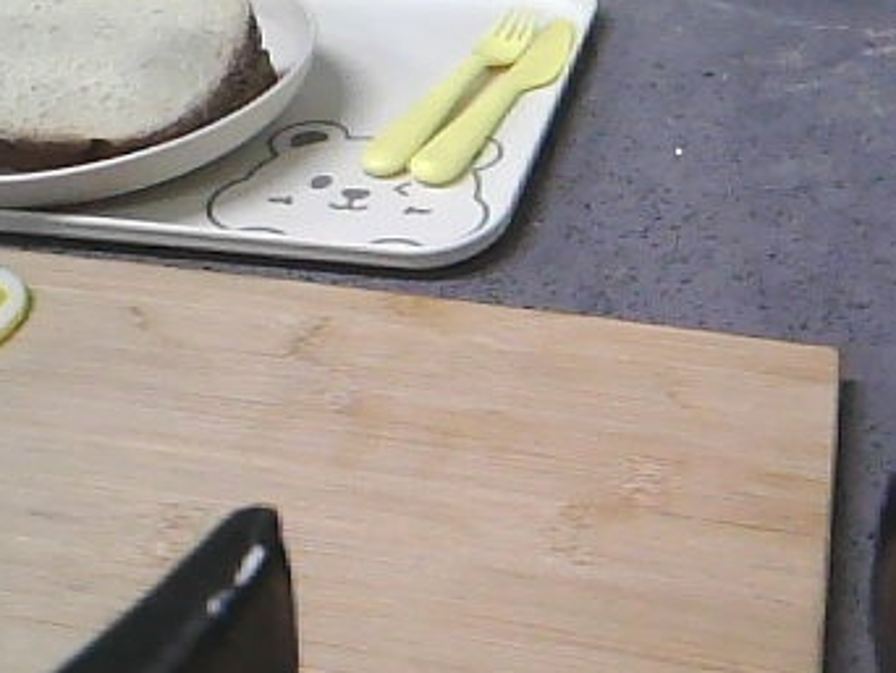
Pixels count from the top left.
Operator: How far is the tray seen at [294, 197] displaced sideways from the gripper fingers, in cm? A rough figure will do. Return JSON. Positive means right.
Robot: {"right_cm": -12}
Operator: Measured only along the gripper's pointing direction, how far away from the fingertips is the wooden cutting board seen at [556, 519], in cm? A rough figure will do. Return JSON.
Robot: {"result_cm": 21}
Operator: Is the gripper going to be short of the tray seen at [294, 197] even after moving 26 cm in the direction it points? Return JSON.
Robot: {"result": true}
